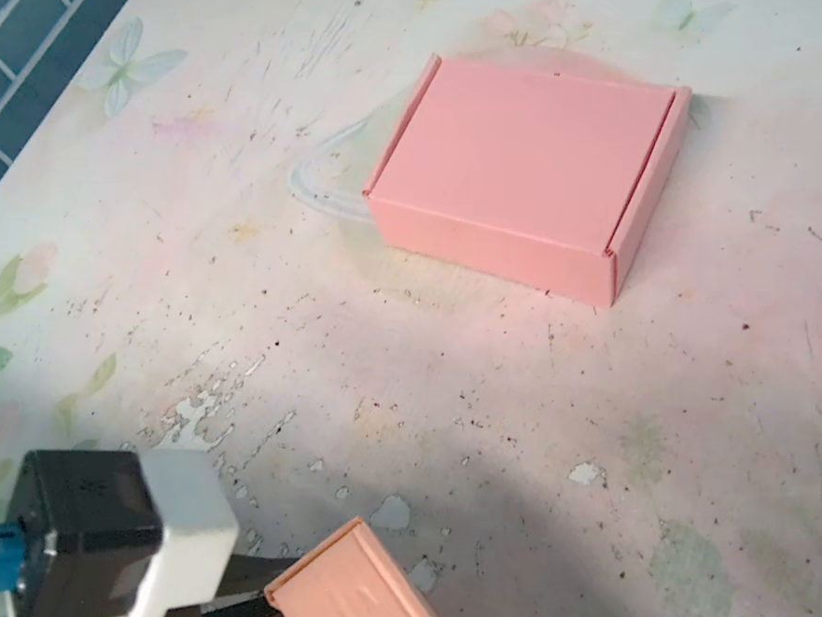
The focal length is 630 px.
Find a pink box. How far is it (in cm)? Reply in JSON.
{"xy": [516, 182], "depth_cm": 34.0}
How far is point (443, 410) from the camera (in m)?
0.350
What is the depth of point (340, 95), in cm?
47.4
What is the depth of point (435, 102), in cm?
38.1
